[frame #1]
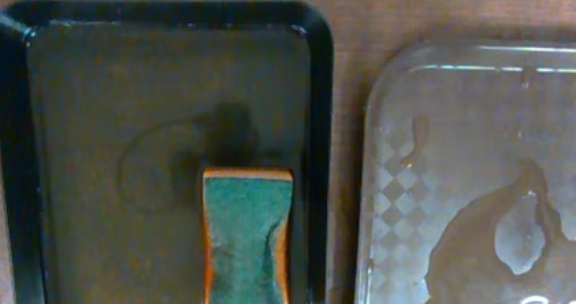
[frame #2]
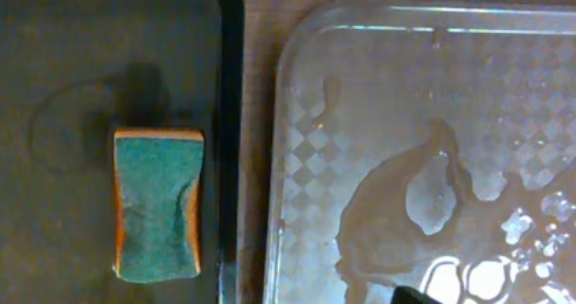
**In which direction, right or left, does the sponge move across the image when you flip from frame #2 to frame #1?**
right

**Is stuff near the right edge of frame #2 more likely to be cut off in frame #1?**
yes

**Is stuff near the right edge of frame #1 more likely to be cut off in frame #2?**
no

